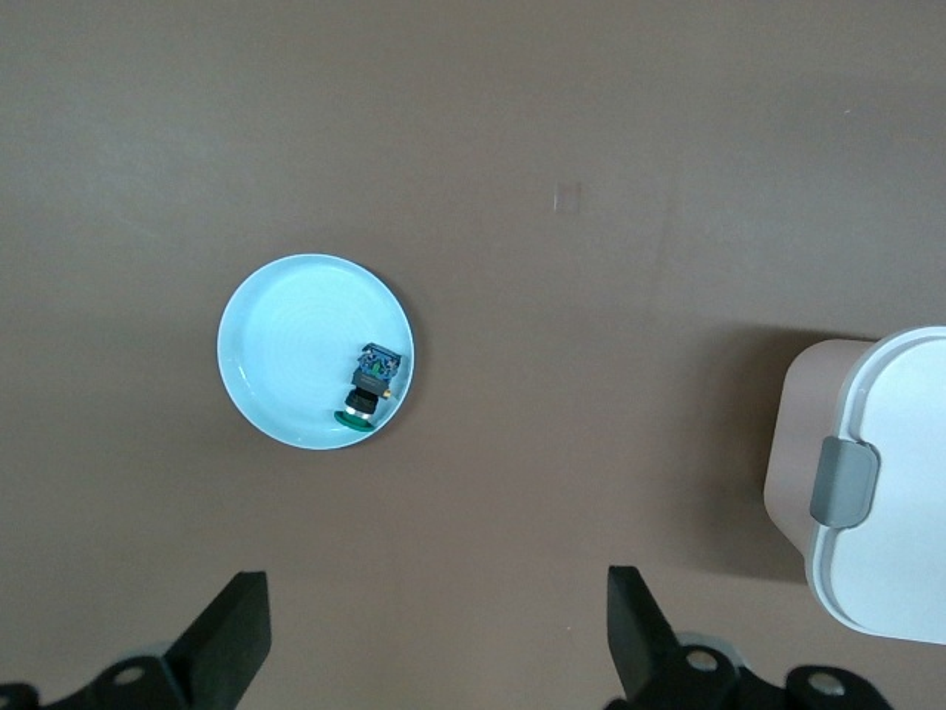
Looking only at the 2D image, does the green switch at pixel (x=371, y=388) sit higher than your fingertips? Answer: yes
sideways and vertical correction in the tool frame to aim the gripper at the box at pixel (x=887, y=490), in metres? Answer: 0.305 right and 0.052 down
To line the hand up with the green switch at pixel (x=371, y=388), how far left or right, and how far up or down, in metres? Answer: 0.087 left and 0.006 up
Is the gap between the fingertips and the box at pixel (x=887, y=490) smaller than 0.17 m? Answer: no
